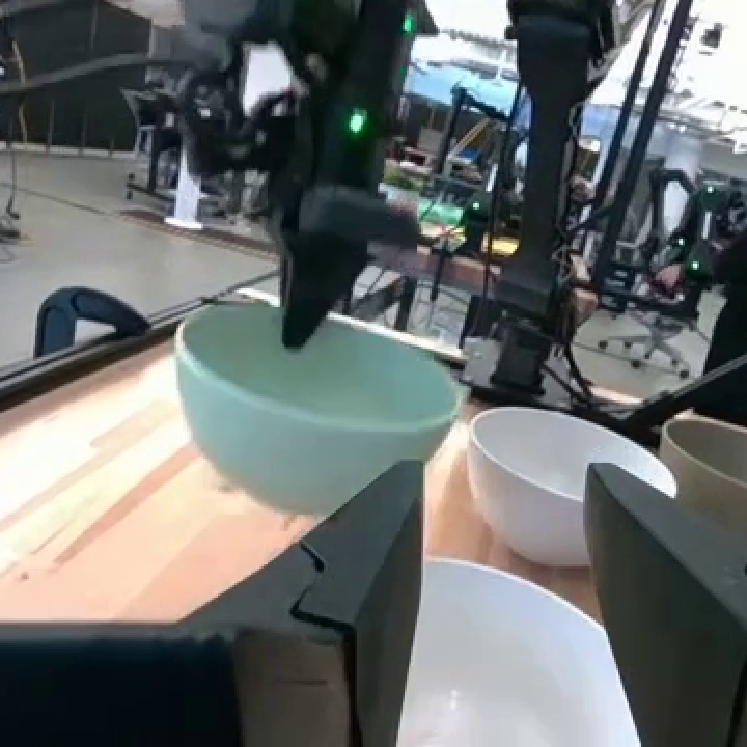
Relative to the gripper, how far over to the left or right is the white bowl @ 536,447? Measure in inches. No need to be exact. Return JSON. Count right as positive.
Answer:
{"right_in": 2}
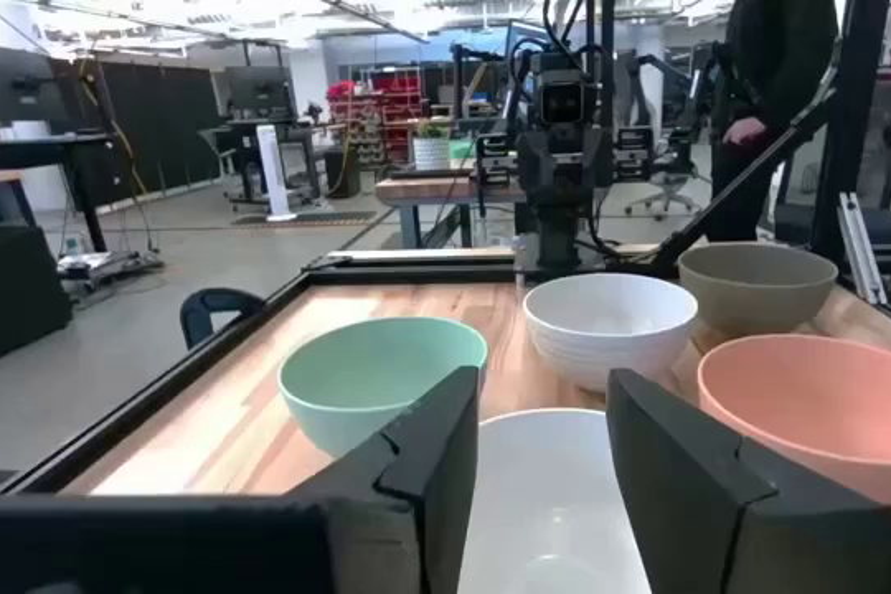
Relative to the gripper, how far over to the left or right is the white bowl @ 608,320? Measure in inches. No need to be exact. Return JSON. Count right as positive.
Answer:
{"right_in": 4}
